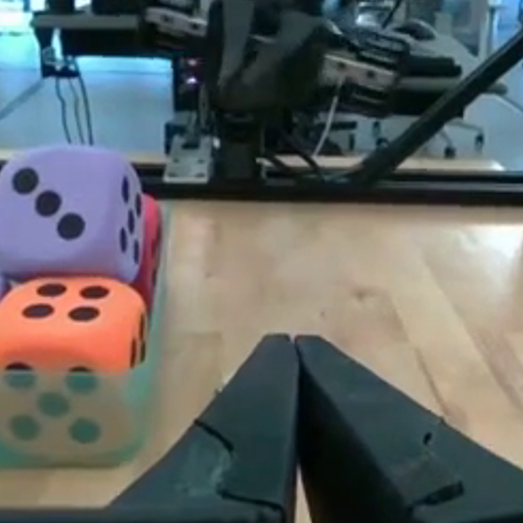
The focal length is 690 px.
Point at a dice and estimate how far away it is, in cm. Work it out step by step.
Location: (67, 201)
Opposite edges: (68, 146), (68, 274)
Size in the image = 274 - 146 = 128 px
Real size ≈ 7.9 cm
Depth = focal length · real size / size in the image = 690 · 7.9 / 128 = 42.6 cm
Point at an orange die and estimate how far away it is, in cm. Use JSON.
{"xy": [67, 323], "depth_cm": 36.2}
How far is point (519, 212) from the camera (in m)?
0.753
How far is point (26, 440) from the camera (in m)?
0.366
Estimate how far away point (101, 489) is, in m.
0.366
